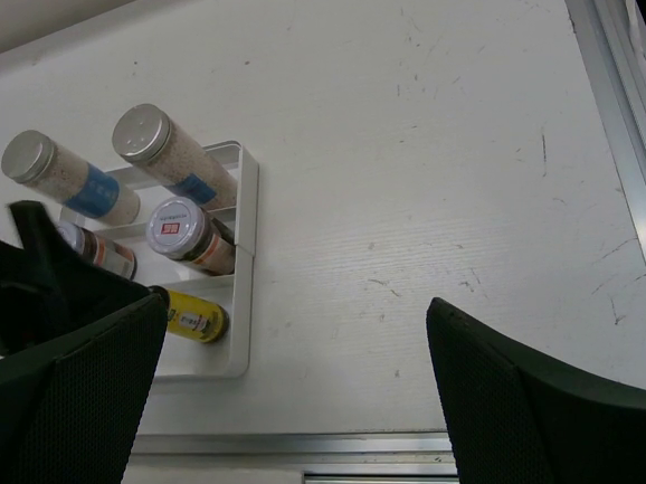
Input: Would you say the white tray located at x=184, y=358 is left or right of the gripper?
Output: Left
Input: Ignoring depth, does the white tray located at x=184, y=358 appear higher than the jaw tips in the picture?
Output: No
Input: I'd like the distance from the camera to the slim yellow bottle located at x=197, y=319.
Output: 42.7 centimeters
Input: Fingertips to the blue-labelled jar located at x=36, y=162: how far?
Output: 41.9 centimeters
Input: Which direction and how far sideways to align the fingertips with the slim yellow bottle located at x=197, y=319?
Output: 10.8 centimeters to the left
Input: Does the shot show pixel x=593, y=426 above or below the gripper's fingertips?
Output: Below
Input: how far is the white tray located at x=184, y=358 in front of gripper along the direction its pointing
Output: 14.0 centimeters
